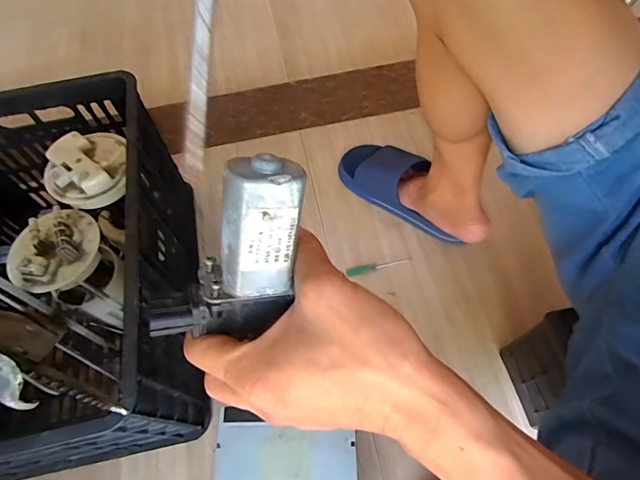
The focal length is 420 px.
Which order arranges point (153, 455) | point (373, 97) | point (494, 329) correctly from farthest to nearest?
point (373, 97), point (494, 329), point (153, 455)

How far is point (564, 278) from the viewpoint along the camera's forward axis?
486mm

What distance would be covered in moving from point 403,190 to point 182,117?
0.47 m

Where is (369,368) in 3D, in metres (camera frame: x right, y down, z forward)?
(0.023, 0.059, 0.192)

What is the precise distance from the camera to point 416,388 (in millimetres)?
189

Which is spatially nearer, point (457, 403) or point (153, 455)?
point (457, 403)

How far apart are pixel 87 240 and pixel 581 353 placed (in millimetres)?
581

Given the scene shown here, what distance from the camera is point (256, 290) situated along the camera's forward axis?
0.21m

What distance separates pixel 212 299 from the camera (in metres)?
0.21

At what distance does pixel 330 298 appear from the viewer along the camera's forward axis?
202 millimetres

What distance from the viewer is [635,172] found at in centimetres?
38.5

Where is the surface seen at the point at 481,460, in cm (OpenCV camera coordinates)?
(6.8, 9.3, 17.7)

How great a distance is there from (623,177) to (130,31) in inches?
49.49

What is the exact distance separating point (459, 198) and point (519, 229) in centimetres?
28.3

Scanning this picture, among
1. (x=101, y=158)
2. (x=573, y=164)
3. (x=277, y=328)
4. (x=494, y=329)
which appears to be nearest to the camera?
(x=277, y=328)

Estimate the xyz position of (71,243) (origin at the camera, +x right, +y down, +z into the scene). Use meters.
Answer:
(-0.310, 0.005, 0.524)

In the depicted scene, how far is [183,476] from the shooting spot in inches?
23.66

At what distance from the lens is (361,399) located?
0.19 metres

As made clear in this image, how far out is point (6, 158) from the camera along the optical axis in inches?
26.69

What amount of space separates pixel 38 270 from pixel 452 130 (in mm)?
524

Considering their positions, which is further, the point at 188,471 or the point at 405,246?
the point at 405,246

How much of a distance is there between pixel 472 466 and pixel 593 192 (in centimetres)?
33.4

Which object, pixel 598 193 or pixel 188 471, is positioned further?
pixel 188 471
